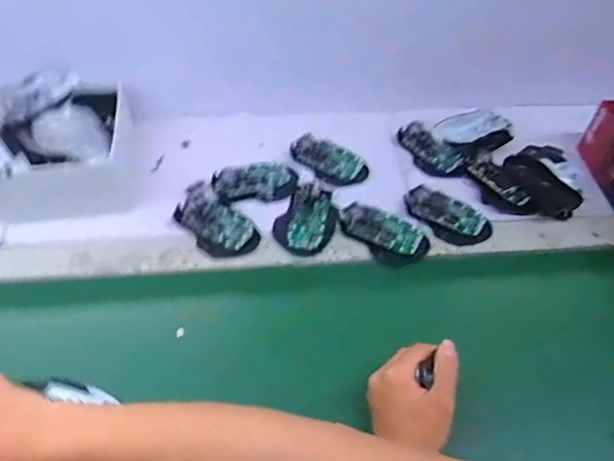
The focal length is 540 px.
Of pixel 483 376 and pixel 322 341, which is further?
pixel 483 376

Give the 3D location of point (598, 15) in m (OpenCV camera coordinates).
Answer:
(0.492, -0.363, 0.904)

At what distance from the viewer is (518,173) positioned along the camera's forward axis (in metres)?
0.723

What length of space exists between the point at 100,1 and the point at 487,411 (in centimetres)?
77.5

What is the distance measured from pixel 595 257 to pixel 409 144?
0.286m

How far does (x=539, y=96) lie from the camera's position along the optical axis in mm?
1129

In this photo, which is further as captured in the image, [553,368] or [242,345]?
[553,368]

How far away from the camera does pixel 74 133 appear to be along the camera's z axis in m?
0.642

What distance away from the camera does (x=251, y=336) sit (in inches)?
23.50

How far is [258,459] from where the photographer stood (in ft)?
1.238

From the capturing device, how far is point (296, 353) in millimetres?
613

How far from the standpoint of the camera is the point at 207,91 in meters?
0.859

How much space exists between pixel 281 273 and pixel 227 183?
0.163 meters

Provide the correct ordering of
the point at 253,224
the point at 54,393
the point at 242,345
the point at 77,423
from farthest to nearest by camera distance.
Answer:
1. the point at 253,224
2. the point at 242,345
3. the point at 54,393
4. the point at 77,423

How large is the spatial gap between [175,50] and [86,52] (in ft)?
0.431

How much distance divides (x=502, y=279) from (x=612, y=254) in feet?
0.458

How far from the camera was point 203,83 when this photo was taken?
0.853m

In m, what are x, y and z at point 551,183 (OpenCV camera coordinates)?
(0.321, -0.062, 0.705)

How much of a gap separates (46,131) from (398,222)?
0.454m

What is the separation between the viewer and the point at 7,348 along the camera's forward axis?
0.535m

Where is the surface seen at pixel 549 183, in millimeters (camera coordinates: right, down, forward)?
(320, -63, 706)

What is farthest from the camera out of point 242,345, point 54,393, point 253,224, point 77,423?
point 253,224

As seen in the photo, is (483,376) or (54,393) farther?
(483,376)
